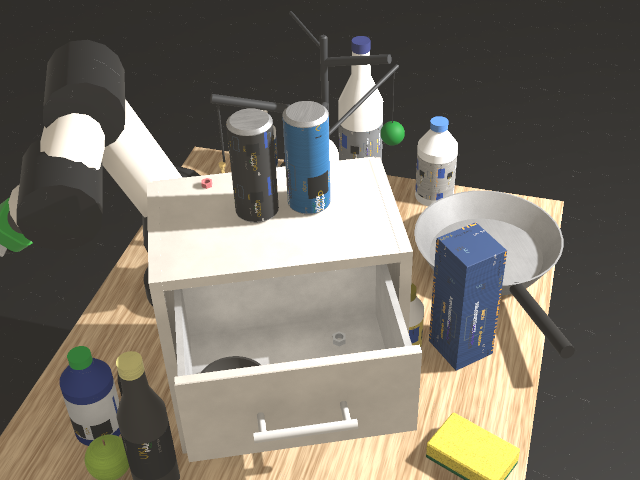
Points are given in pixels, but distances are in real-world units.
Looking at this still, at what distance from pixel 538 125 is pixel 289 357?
6.966ft

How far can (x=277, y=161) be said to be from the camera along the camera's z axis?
67.61 inches

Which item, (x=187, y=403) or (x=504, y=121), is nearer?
(x=187, y=403)

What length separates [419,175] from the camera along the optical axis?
1.612 m

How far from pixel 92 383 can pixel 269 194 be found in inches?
13.76

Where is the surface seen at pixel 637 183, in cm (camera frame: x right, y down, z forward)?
(96.6, -17.2, 280.7)

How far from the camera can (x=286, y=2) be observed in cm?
378.6

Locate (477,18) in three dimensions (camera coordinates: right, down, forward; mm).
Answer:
(621, -873, 3639)

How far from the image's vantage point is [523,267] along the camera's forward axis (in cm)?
150.3

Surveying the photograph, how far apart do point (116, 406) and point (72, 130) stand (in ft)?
1.222

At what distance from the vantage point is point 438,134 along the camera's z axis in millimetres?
1559

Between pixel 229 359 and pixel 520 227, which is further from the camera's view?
pixel 520 227

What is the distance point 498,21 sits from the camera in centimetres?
361.5

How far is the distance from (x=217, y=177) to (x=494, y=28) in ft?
8.605

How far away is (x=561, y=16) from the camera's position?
3634 millimetres

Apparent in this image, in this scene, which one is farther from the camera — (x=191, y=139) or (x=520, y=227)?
(x=191, y=139)

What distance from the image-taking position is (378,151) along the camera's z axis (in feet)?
5.240

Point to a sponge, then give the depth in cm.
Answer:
(471,451), 120.0 cm
